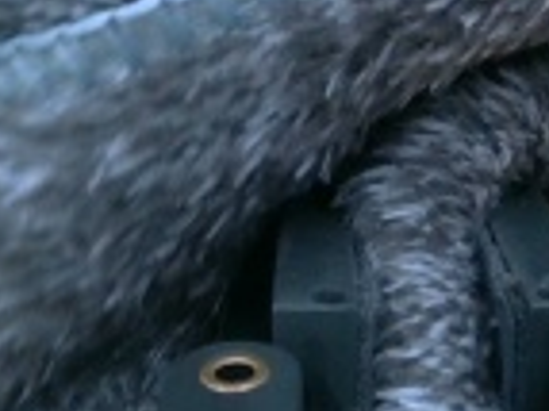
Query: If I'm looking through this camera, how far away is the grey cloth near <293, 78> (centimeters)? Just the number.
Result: 7.8
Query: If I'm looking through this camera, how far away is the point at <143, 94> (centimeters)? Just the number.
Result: 7.5
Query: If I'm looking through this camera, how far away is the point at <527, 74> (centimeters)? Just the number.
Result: 8.9
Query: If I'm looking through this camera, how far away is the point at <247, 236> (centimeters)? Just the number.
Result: 8.6
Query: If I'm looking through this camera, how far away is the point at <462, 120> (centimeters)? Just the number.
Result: 8.7
